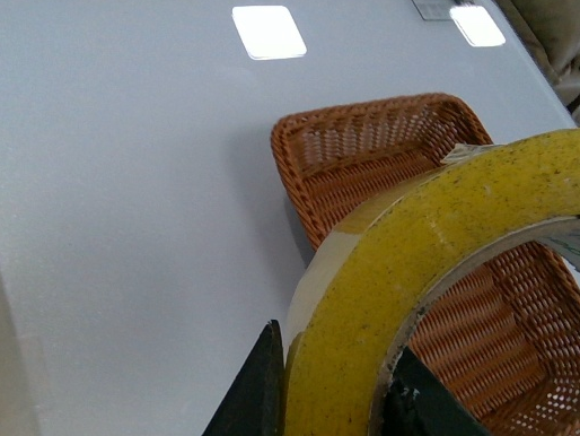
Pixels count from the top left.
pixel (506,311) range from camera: 45.1cm
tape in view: YES
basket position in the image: (372,148)
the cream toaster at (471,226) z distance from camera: not found
